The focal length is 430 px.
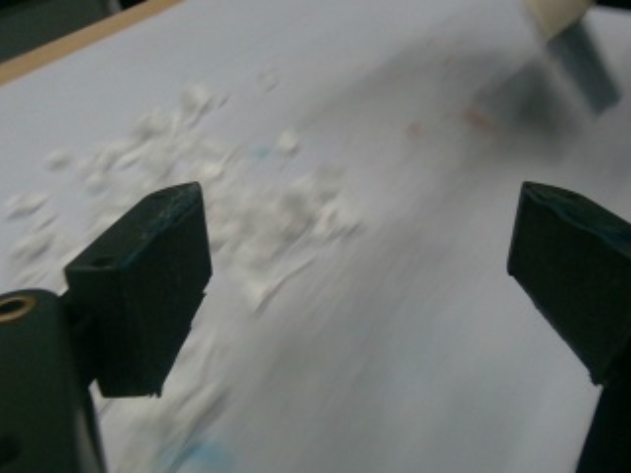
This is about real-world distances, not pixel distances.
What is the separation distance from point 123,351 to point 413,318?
5.77 inches

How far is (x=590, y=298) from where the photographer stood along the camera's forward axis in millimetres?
78

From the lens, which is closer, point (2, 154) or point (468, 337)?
point (468, 337)

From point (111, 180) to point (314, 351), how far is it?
0.187 m

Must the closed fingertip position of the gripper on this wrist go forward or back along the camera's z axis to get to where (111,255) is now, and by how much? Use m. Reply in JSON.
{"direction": "back", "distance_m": 0.032}

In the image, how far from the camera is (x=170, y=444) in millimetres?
172

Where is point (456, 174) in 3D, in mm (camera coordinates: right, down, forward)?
(87, -38, 261)

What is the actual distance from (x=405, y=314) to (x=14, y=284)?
0.207 metres

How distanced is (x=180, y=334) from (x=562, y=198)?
88mm

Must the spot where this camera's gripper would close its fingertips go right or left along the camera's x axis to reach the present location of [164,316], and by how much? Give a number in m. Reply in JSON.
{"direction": "left", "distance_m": 0.040}

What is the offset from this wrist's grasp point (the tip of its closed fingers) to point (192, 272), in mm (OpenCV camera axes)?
(-38, 13, -9)

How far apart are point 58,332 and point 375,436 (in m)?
0.134

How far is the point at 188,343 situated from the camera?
0.657 feet

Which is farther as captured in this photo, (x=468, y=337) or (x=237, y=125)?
(x=237, y=125)

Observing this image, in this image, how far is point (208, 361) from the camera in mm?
194

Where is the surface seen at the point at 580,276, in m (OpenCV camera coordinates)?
(0.051, 0.008, 0.080)

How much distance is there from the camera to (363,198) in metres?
0.254

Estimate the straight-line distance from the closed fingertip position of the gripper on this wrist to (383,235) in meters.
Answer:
0.129

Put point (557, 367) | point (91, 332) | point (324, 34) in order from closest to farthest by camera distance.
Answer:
point (91, 332) < point (557, 367) < point (324, 34)

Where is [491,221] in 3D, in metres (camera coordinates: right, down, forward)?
(0.098, -0.008, 0.233)

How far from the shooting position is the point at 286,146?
295 millimetres

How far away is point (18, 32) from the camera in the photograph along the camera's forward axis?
4.825 ft

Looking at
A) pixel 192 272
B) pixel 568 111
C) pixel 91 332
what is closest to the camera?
pixel 91 332

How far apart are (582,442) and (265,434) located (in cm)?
12.2

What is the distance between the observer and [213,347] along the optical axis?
0.198 meters

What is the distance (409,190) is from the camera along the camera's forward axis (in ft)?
0.839

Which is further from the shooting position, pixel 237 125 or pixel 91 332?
pixel 237 125
